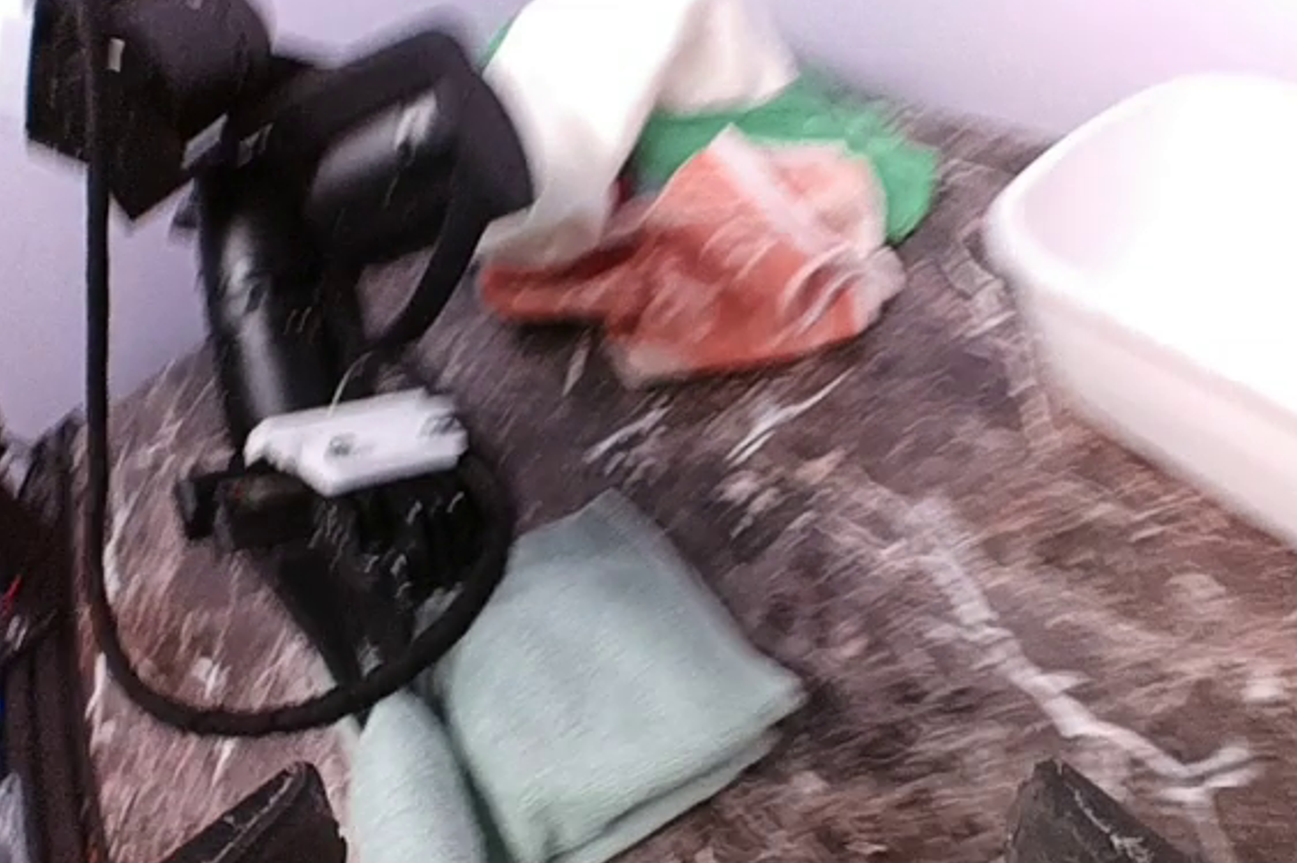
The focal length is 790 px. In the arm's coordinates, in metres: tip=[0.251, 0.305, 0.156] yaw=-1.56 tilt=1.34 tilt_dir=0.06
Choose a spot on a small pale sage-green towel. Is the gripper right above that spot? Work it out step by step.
Small pale sage-green towel: pixel (603, 700)
Where the gripper would land: below the picture
Offset right in the picture ≈ -0.048 m
Offset up in the picture ≈ 0.089 m
Picture right, in the arm's axes = (cos(yaw), sin(yaw)) = (cos(-1.56), sin(-1.56)) = (0.011, -1.000)
Picture up, in the arm's axes = (-sin(yaw), cos(yaw)) = (1.000, 0.011)
Move = offset right · picture right + offset up · picture up = -0.048 · (0.011, -1.000) + 0.089 · (1.000, 0.011) = (0.088, 0.049) m
New position = tip + move = (0.251, 0.305) + (0.088, 0.049) = (0.339, 0.354) m
Distance to move = √(0.088² + 0.049²) = 0.101 m
Lined up (within 0.02 m)? 0.101 ≥ 0.02, so no
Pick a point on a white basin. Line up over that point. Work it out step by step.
White basin: pixel (1212, 254)
Where the gripper would land: below the picture
Offset right in the picture ≈ 0.269 m
Offset up in the picture ≈ 0.286 m
Picture right, in the arm's axes = (cos(yaw), sin(yaw)) = (cos(-1.56), sin(-1.56)) = (0.011, -1.000)
Picture up, in the arm's axes = (-sin(yaw), cos(yaw)) = (1.000, 0.011)
Move = offset right · picture right + offset up · picture up = 0.269 · (0.011, -1.000) + 0.286 · (1.000, 0.011) = (0.289, -0.266) m
New position = tip + move = (0.251, 0.305) + (0.289, -0.266) = (0.540, 0.039) m
Distance to move = √(0.289² + (-0.266)²) = 0.393 m
Already lined up (within 0.02 m)? 0.393 ≥ 0.02, so no
